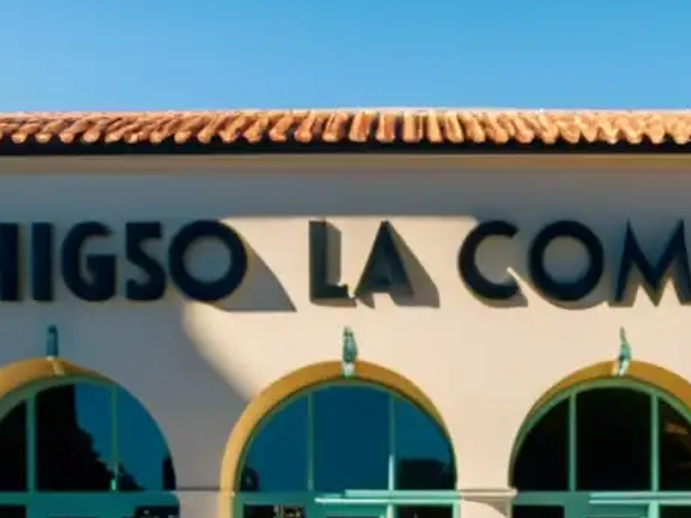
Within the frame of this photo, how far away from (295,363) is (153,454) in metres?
2.07

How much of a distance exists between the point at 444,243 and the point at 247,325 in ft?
7.68

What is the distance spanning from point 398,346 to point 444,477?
167 cm

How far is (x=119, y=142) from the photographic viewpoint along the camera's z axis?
1524 cm

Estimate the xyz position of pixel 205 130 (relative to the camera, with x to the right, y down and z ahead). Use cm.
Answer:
(-157, -144, 1570)

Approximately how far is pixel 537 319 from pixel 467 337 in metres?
0.79

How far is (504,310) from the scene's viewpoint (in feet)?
49.2

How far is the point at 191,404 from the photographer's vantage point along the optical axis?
15.1 meters

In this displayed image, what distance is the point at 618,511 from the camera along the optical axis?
15324mm

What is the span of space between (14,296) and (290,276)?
120 inches

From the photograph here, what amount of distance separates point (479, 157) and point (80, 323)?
476cm

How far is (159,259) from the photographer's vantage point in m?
15.3

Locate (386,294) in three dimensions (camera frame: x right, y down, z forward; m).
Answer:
(0.45, 0.40, 15.11)

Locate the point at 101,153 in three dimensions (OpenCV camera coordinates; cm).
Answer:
(-267, -115, 1534)

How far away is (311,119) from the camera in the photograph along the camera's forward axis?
16.5 meters

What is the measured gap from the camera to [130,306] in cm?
1528

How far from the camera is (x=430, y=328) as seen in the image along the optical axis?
49.3 ft

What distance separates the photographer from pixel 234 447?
602 inches
